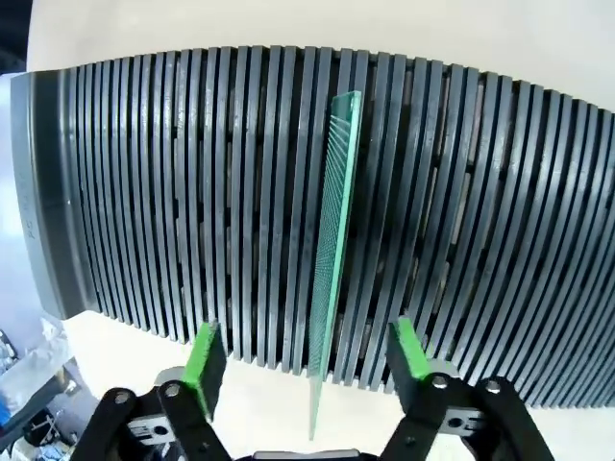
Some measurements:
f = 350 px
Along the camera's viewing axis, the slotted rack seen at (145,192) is 182 mm out.
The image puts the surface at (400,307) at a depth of 172 mm.
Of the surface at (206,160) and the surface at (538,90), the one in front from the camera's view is the surface at (538,90).
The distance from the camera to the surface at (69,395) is 1976 mm.
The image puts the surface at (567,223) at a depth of 136 mm.
